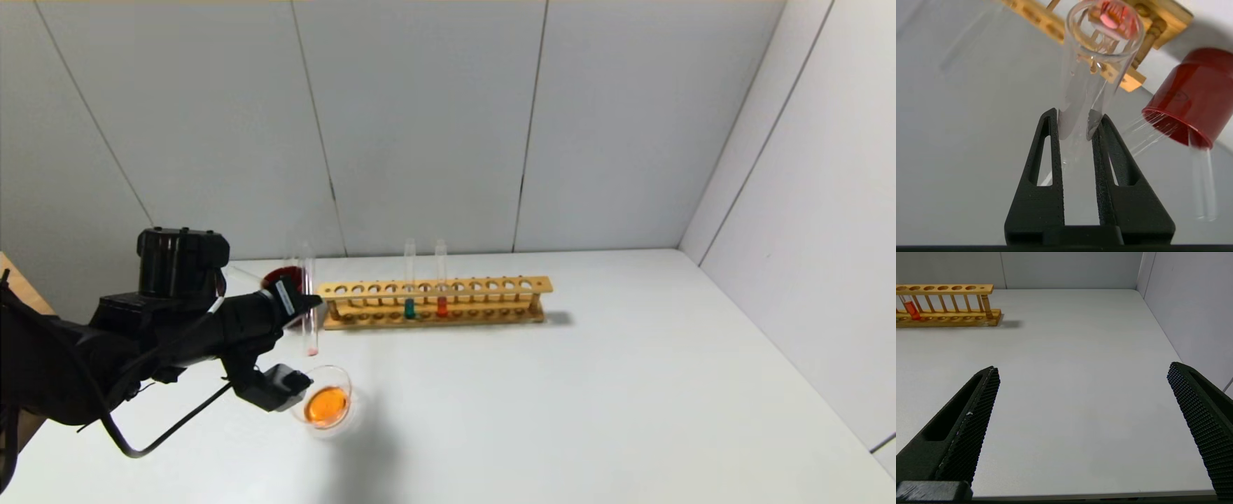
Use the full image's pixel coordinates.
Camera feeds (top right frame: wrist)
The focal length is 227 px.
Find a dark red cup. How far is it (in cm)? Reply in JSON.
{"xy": [1201, 94], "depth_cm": 22.4}
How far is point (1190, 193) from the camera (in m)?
0.445
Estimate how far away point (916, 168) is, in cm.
44.0
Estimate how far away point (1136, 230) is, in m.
0.066
